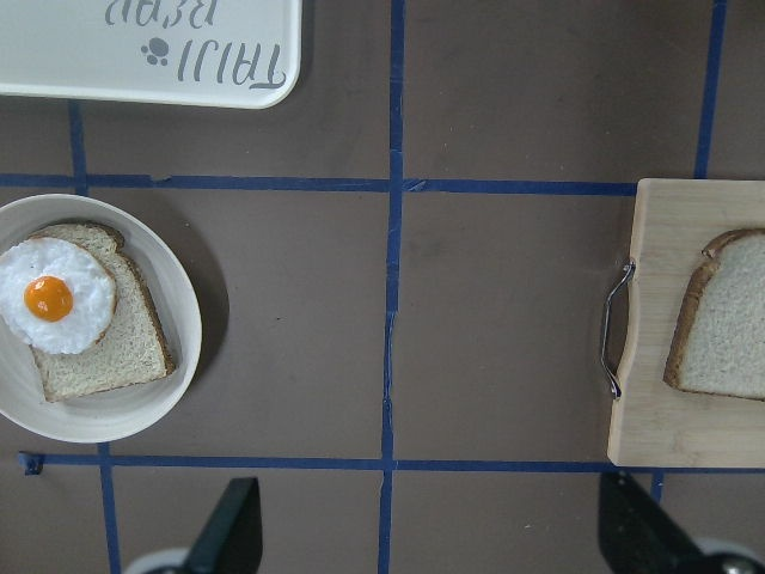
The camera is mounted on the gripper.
(1) For the cutting board at [662, 425], the stationary target, which direction must the plate at [110, 415] be moved horizontally in the image?
Solution: right
(2) To reach the bread at [715, 358], which way would the fried egg at [56, 289] need to slide across the image, right or left?
Solution: right
(3) In which vertical direction within the image would the gripper move away from the fried egg at [56, 289]?
Solution: down
(4) To get to the fried egg at [56, 289], what vertical direction in the photo does the plate at [110, 415] need to move in?
Solution: up
